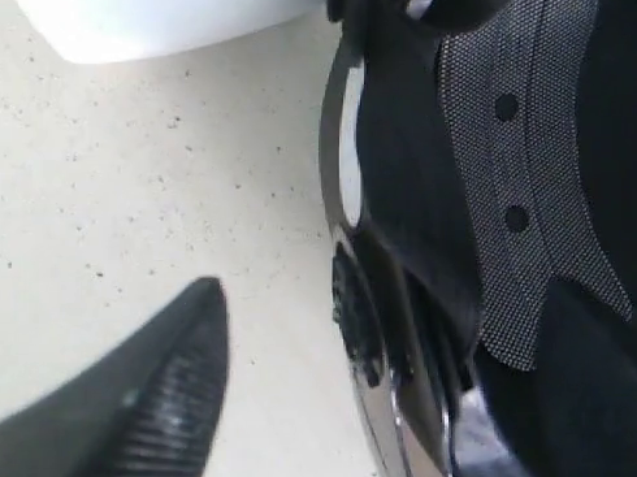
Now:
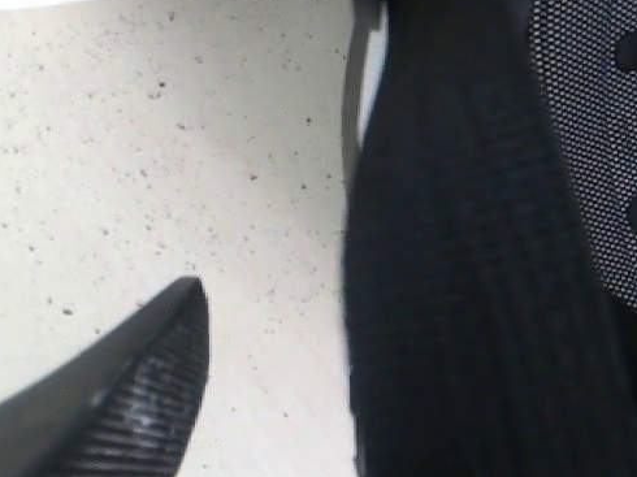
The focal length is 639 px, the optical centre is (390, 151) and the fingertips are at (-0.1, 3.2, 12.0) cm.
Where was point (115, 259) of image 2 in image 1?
[136, 238]
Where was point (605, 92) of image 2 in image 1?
[489, 134]
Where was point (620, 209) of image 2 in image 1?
[501, 215]
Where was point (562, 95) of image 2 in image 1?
[460, 133]
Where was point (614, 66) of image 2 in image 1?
[495, 117]
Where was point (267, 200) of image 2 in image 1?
[247, 203]
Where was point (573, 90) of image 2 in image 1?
[468, 130]
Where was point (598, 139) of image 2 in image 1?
[485, 165]
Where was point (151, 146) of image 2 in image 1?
[167, 160]
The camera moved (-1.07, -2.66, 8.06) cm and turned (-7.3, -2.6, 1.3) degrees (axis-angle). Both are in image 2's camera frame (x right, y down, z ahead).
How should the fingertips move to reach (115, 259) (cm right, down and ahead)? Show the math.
Match in image 1: (136, 238)
Lens distortion: small
With the camera's turn undone = (136, 238) rotated by (7.3, 2.6, -1.3) degrees = (172, 161)
Disparity in y = 161 − 259 = -98 px
Pixels from centre = 161 − 151 = 10 px
Depth = (focal length × move down − pixels from centre × move ahead) ÷ disparity = (639 × (-2.66) − 10 × 8.06) ÷ (-98) = (-1699.74 − 80.6) ÷ (-98) = -1780.34 ÷ (-98) = 18.2 cm
Right of the camera = (x − centre x) × depth ÷ focal length = (115 − 390) × 18.2 ÷ 639 = -7.8 cm
Down from the camera = (y − centre y) × depth ÷ focal length = (259 − 151) × 18.2 ÷ 639 = 3.1 cm
Offset = (right, down, depth) − fingertips = (-7.8, 3.1, 18.2) − (-0.1, 3.2, 12.0) = (-7.7, -0.1, 6.2) cm
Would closing now pinch that exact spot? no
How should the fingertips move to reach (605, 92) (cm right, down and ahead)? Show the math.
Match in image 1: (489, 134)
Lens distortion: small
With the camera's turn undone = (489, 134) rotated by (7.3, 2.6, -1.3) degrees = (519, 49)
Disparity in x = 519 − 605 = -86 px
Pixels from centre = 519 − 390 = 129 px
Depth = (focal length × move right − pixels from centre × move ahead) ÷ disparity = (639 × (-1.07) − 129 × 8.06) ÷ (-86) = (-683.73 − 1039.74) ÷ (-86) = -1723.47 ÷ (-86) = 20.0 cm
Right of the camera = (x − centre x) × depth ÷ focal length = (605 − 390) × 20.0 ÷ 639 = 6.7 cm
Down from the camera = (y − centre y) × depth ÷ focal length = (92 − 151) × 20.0 ÷ 639 = -1.8 cm
Offset = (right, down, depth) − fingertips = (6.7, -1.8, 20.0) − (-0.1, 3.2, 12.0) = (6.8, -5.0, 8.0) cm
Would closing now pinch that exact spot? no
